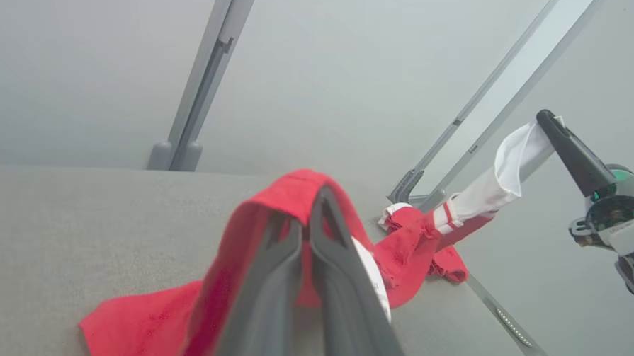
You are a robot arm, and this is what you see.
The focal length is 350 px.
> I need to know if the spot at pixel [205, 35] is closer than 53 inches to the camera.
Yes.
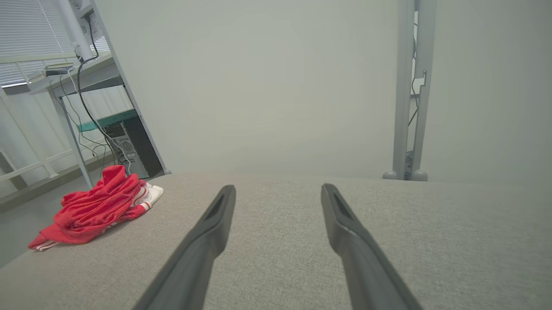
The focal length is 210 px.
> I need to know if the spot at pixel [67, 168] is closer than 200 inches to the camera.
Yes.
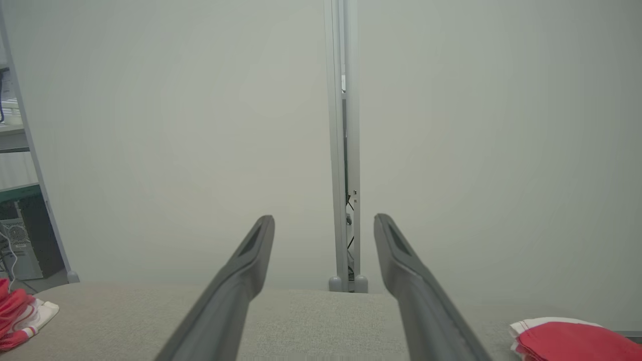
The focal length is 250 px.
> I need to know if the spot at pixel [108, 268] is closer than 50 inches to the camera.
Yes.
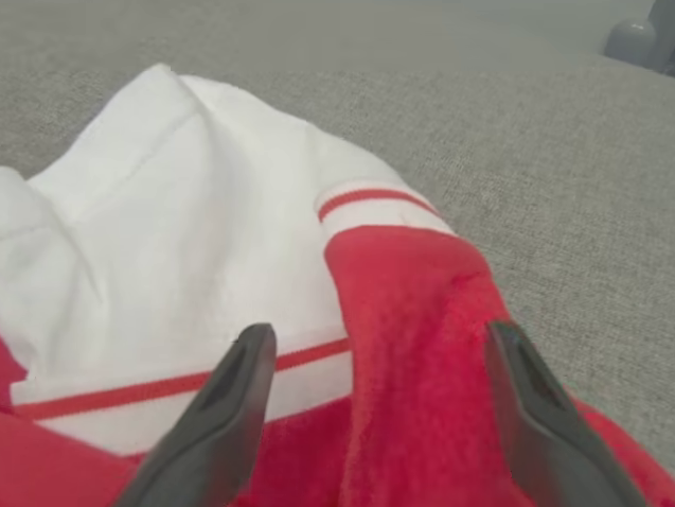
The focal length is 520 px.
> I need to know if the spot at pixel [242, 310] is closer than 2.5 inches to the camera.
No.
